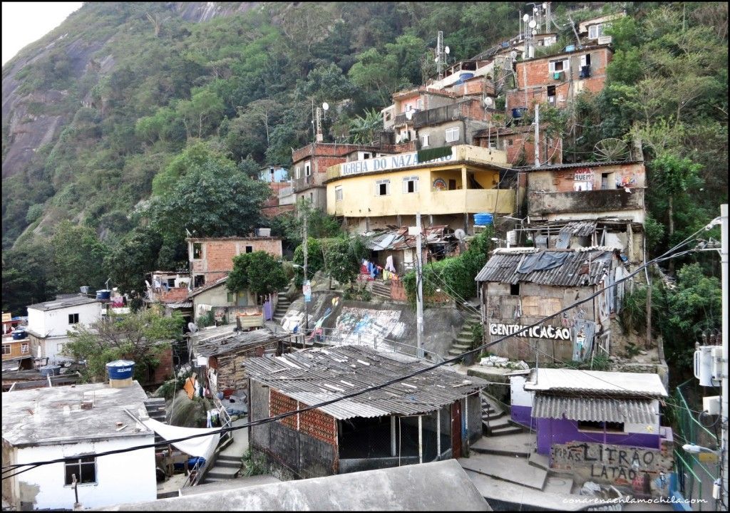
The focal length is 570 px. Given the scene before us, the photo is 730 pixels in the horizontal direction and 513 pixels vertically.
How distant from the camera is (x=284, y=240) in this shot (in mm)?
34844

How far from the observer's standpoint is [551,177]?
79.7 ft

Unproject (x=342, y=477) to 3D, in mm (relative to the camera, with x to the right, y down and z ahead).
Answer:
(-274, 2698, 6926)

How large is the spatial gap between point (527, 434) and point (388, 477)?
9081 mm

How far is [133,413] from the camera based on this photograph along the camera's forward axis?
14.5 m

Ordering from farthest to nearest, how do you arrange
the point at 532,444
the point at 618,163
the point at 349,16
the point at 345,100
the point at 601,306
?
the point at 349,16
the point at 345,100
the point at 618,163
the point at 601,306
the point at 532,444

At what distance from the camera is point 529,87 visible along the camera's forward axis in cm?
3416

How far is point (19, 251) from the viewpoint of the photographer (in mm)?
41500

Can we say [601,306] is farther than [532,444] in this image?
Yes

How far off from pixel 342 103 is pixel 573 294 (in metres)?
34.7

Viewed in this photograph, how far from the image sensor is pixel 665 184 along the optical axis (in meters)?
23.4

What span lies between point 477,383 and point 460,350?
17.2 ft

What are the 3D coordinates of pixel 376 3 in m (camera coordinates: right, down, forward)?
(1.24, -26.72, 59.91)

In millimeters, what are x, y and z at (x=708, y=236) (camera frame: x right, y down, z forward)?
(13801, -817, 22844)

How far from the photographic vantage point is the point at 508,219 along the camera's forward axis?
23.8 m

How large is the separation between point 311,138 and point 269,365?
108 ft

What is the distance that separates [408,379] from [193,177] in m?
23.7

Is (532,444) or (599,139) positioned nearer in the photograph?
(532,444)

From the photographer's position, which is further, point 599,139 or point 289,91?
point 289,91

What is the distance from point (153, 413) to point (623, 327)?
49.2 ft

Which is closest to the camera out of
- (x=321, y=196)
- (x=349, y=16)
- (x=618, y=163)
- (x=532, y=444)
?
(x=532, y=444)

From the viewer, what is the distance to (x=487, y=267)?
739 inches

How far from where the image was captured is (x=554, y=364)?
16.9 meters
